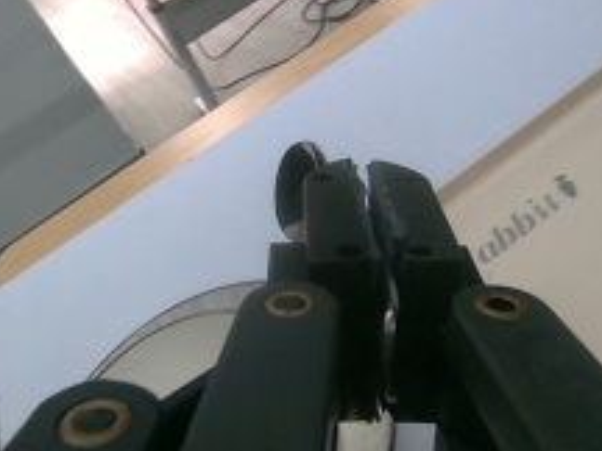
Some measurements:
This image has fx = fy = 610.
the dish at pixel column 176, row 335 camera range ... 27cm
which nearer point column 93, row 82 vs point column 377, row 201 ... Point column 377, row 201
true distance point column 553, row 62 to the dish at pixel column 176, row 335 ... 32cm
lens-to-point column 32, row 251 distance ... 58cm
